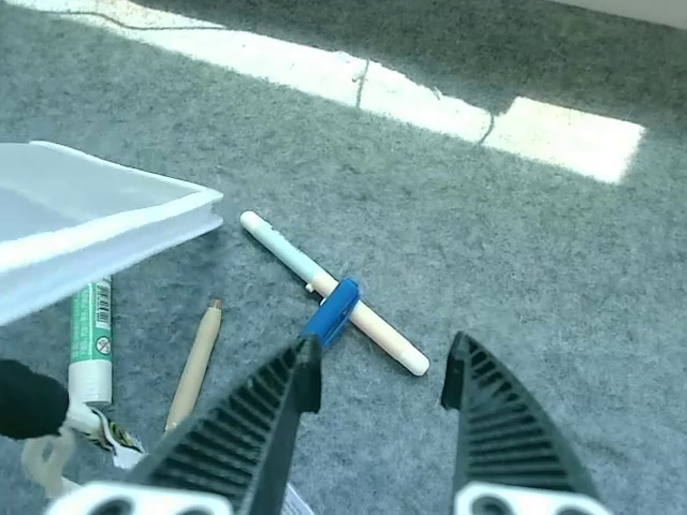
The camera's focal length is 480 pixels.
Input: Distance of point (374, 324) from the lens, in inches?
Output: 10.4 inches.
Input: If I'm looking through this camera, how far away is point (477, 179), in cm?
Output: 31.4 centimeters.
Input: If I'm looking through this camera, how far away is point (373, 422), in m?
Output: 0.250 meters.
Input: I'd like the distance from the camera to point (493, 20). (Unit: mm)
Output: 376 millimeters.
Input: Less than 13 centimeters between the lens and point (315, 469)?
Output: No.
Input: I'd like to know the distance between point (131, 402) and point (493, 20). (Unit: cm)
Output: 36.3 centimeters.
